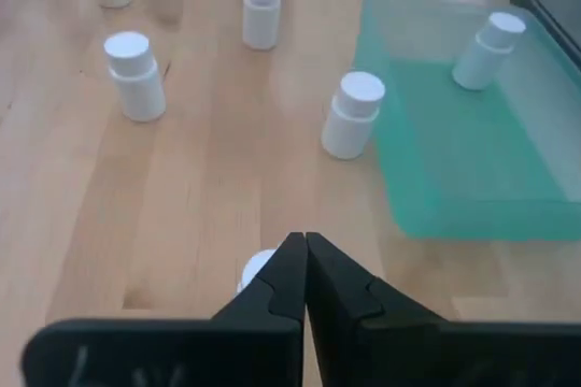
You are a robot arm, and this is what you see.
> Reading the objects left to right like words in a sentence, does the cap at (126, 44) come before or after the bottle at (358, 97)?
Before.
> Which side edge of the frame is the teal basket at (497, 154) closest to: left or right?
Right.
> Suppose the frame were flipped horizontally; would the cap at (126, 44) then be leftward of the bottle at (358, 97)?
No.
